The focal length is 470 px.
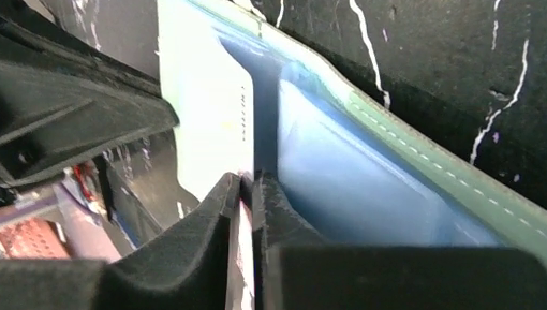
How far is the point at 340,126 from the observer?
0.11m

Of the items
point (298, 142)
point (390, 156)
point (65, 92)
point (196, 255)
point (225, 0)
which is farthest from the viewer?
point (65, 92)

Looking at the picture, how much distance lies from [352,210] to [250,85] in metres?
0.05

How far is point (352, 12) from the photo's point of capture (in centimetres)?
10.9

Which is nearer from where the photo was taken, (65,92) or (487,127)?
(487,127)

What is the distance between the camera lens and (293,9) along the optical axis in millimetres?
126

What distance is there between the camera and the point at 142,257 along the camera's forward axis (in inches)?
3.20

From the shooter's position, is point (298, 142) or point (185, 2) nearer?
point (298, 142)

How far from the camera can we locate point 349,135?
0.11 metres

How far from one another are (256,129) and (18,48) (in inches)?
4.35

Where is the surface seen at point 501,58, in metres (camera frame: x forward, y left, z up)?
(0.084, -0.042, 0.018)

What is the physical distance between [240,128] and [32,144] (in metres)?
0.12

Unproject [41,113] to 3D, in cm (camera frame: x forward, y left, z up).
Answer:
(19.7, 10.0, 1.8)

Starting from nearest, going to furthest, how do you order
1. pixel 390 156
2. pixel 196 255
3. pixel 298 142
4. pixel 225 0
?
1. pixel 196 255
2. pixel 390 156
3. pixel 298 142
4. pixel 225 0

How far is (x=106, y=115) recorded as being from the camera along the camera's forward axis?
7.81 inches

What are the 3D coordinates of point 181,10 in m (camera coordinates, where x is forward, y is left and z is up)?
(0.163, 0.033, 0.052)

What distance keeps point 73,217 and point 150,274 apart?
674mm

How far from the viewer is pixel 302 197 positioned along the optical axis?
131 mm

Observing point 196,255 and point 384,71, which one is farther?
point 384,71

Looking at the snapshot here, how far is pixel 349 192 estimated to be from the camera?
0.12 metres

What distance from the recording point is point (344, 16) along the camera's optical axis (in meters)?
0.11

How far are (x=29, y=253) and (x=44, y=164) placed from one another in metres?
0.70

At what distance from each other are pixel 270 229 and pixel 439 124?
1.68 inches
